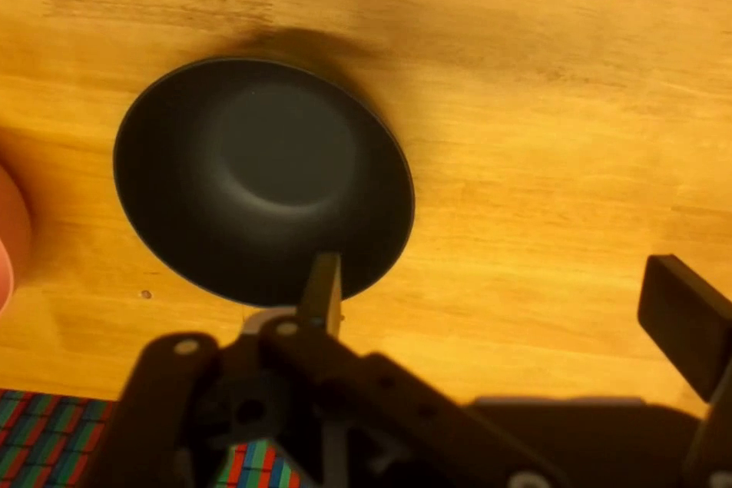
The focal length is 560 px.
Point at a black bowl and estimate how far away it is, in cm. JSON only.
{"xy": [261, 170], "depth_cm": 38.9}
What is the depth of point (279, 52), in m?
0.34
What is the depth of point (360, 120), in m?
0.35
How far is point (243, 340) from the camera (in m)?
0.12
